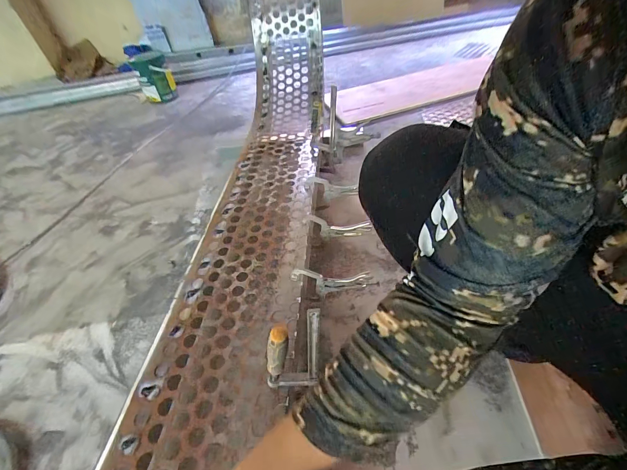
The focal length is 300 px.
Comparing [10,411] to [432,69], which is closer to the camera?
[10,411]

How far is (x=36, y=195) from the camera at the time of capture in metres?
1.027

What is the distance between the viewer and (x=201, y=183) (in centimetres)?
102.0

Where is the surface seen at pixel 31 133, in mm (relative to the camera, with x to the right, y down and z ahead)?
(-1207, -436, 1298)

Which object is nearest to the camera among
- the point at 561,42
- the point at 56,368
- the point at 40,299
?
the point at 561,42

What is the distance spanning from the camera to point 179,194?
1.010 m

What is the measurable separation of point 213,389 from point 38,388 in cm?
39.3

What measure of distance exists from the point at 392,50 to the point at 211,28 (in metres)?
1.095

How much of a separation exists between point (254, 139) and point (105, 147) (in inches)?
29.52

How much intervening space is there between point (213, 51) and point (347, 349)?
2.124 metres

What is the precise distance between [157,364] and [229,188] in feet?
1.530

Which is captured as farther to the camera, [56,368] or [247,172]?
[247,172]

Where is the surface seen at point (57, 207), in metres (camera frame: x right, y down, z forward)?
(-0.839, -0.089, 0.996)

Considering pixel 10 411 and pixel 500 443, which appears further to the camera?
pixel 10 411

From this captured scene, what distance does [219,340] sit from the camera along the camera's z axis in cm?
51.4

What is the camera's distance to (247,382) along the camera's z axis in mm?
469

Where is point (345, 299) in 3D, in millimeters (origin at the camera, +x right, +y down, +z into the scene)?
(70, 141, 663)

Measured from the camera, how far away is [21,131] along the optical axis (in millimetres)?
1298

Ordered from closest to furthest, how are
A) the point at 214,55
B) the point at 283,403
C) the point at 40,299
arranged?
the point at 283,403 → the point at 40,299 → the point at 214,55

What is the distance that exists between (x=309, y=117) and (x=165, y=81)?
2.900 ft

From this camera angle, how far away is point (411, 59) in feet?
4.772

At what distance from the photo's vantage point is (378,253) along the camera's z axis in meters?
0.744

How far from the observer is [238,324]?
0.529 meters
